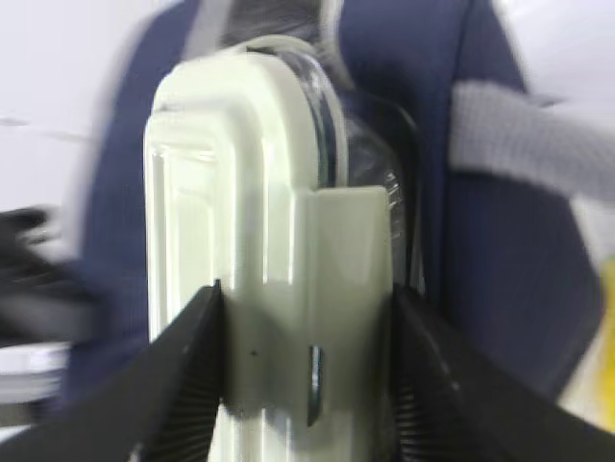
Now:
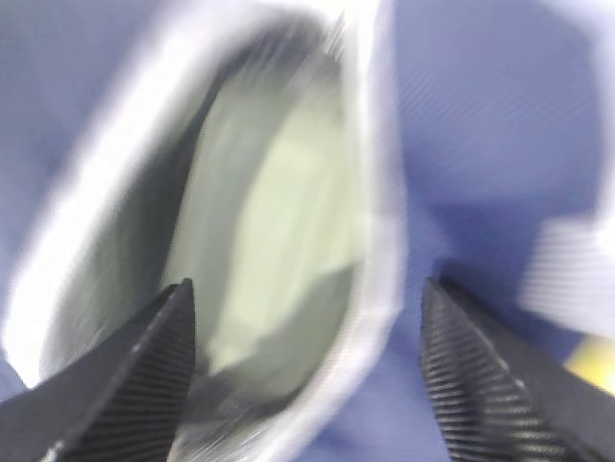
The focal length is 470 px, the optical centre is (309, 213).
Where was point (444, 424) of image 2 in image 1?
on the gripper
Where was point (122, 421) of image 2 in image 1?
on the gripper
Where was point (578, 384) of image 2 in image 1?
on the gripper
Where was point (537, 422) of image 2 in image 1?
on the gripper
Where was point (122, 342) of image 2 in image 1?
on the gripper
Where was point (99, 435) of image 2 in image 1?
on the gripper
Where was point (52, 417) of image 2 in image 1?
on the gripper
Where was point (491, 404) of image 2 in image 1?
on the gripper
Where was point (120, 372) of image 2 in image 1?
on the gripper
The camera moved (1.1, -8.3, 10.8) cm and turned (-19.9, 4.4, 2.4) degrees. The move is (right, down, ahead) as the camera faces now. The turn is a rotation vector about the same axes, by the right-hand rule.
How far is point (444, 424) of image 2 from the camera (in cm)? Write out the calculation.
Same point in image 1: it moves with the camera, so can't triangulate
Depth by eye ~ 10.4 cm
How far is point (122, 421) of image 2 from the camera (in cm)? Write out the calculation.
Same point in image 1: it moves with the camera, so can't triangulate
Depth by eye ~ 7.7 cm
